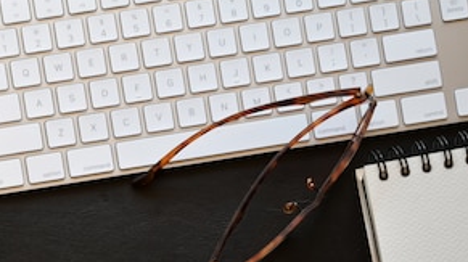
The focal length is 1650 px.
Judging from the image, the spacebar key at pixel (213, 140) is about 11 cm long.
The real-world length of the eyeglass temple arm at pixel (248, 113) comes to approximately 14 cm.
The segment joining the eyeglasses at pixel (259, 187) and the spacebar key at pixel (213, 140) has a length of 4 cm.
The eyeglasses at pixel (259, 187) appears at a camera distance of 96 cm.
